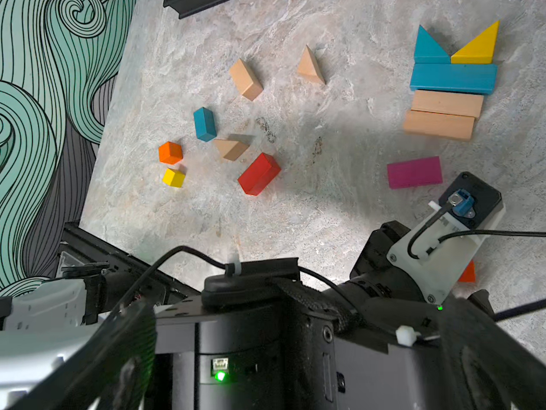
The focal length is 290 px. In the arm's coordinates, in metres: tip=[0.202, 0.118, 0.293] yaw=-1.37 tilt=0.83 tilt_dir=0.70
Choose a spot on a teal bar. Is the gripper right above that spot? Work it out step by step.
Teal bar: at (454, 78)
Where the gripper would land: (348, 308)
Offset right in the image ≈ 0.070 m
Offset up in the image ≈ 0.211 m
Image right, in the arm's axes = (cos(yaw), sin(yaw)) = (cos(-1.37), sin(-1.37)) = (0.199, -0.980)
Image up, in the arm's axes = (-sin(yaw), cos(yaw)) = (0.980, 0.199)
Move = offset right × image right + offset up × image up = 0.070 × (0.199, -0.980) + 0.211 × (0.980, 0.199) = (0.221, -0.027) m
Target = tip + move = (0.202, 0.118) + (0.221, -0.027) = (0.423, 0.091) m
Distance to move = √(0.221² + (-0.027)²) = 0.223 m
Lined up (within 0.02 m)? 0.223 ≥ 0.02, so no
